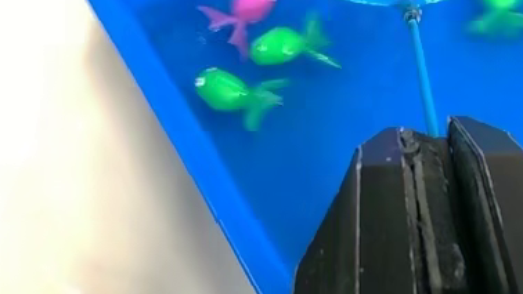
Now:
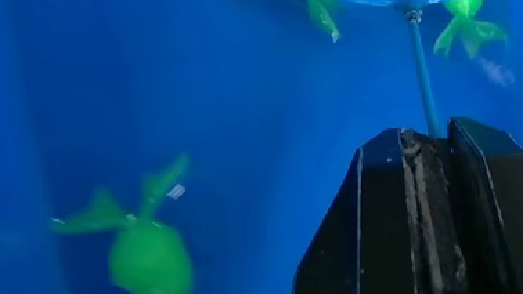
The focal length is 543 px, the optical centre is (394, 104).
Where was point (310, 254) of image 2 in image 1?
on the gripper
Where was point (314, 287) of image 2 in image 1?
on the gripper
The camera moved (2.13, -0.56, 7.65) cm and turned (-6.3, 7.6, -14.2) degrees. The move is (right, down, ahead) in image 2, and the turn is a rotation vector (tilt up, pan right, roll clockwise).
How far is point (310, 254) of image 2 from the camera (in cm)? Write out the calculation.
Same point in image 1: it moves with the camera, so can't triangulate
Depth by eye ≈ 6.3 cm
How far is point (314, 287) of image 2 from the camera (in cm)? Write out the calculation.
Same point in image 1: it moves with the camera, so can't triangulate
Depth by eye ≈ 5.9 cm
